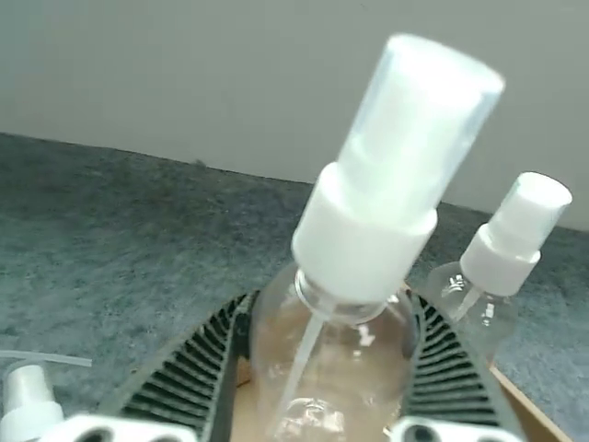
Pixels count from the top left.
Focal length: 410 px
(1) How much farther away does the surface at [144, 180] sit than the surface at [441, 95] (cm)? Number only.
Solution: 27.8
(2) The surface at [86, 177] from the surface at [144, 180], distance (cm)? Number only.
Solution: 4.3
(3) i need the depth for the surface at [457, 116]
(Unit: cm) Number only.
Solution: 6.6
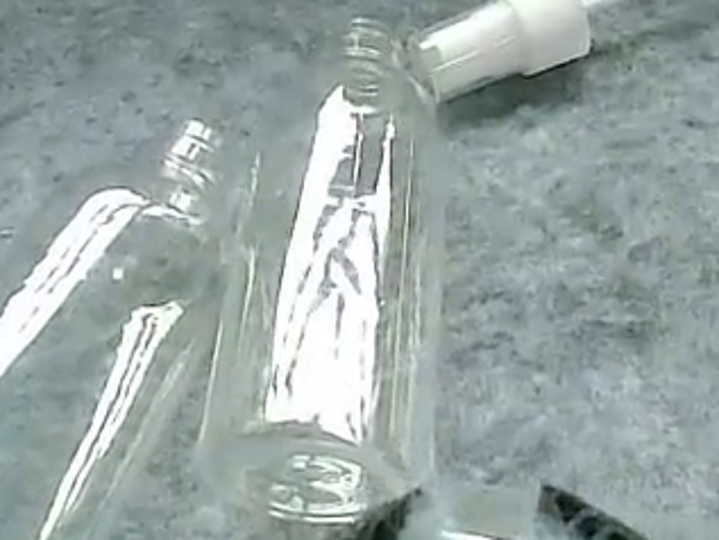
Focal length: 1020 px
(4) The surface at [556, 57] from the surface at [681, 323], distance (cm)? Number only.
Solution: 7.8
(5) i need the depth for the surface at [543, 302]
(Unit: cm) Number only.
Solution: 22.6
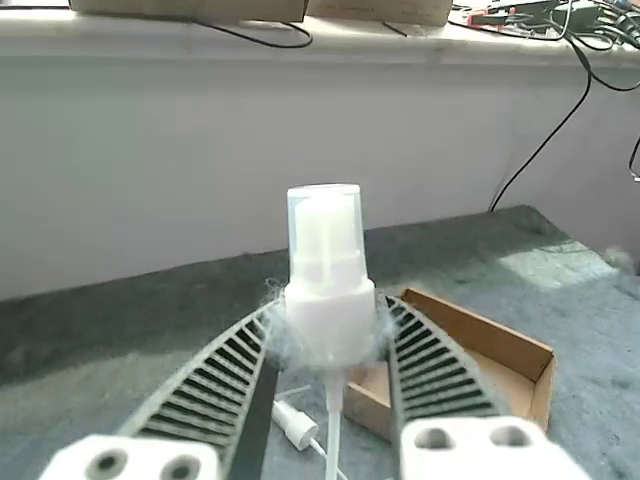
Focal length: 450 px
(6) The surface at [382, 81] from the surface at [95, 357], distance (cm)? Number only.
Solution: 41.9
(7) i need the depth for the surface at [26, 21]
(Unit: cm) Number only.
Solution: 31.6
